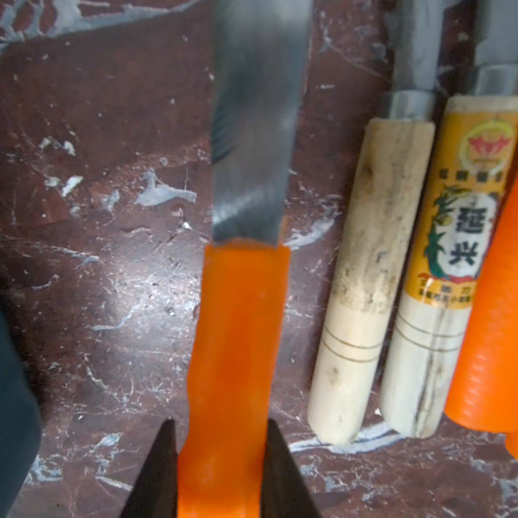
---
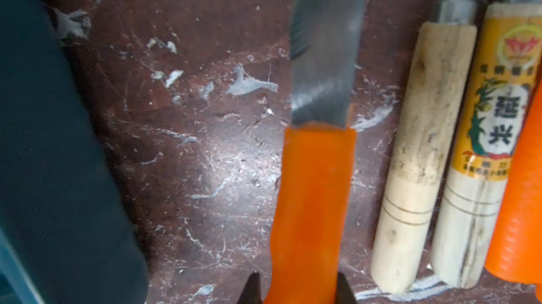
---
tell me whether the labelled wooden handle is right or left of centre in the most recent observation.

right

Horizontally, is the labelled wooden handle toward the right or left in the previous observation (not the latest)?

right

